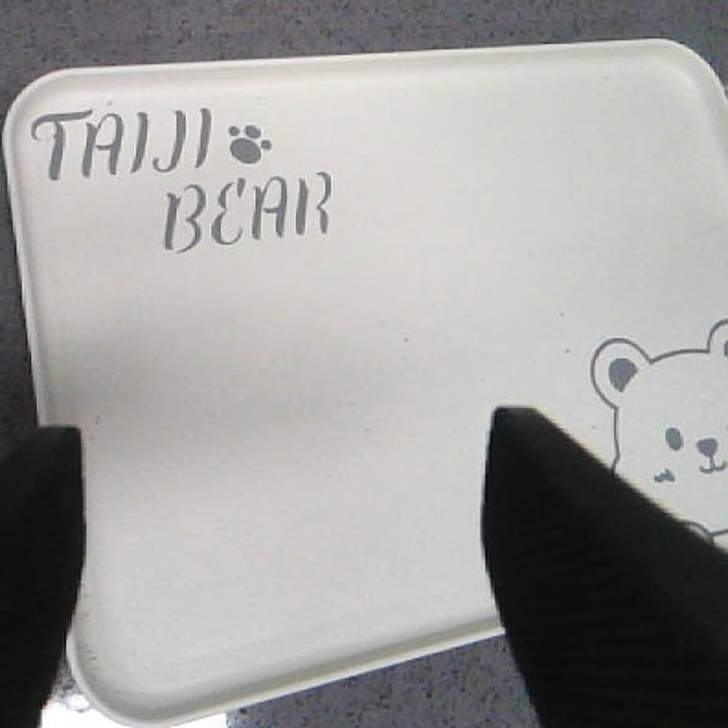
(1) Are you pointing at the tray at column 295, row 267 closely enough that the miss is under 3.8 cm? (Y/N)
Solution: N
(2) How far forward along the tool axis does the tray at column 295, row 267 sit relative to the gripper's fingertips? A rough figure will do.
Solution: 27 cm or so.
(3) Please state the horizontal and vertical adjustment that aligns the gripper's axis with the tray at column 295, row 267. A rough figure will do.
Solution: Move 1 cm to the right and 8 cm down.
